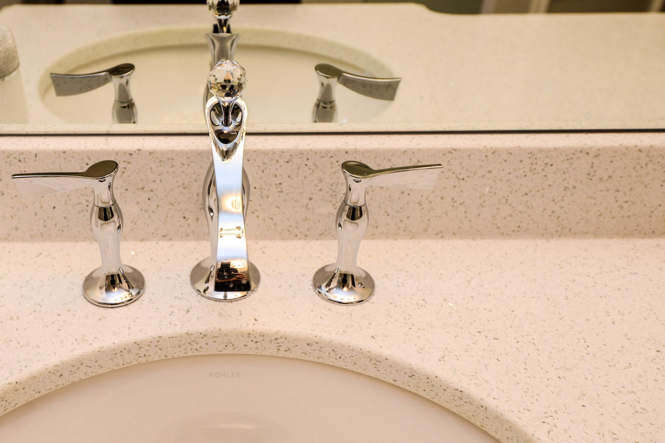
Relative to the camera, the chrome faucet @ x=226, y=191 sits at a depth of 560 millimetres.
